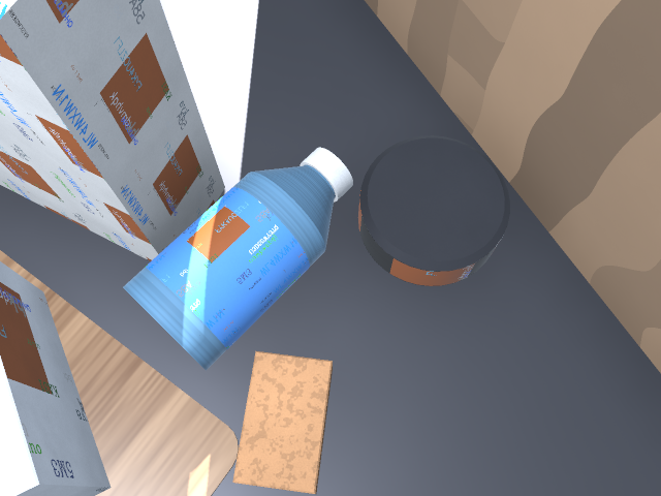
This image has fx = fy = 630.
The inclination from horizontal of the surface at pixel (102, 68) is 90°.
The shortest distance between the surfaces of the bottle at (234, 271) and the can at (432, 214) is 0.005 meters.
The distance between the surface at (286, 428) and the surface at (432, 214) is 0.139 meters.
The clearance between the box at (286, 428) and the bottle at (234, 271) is 0.011 meters.
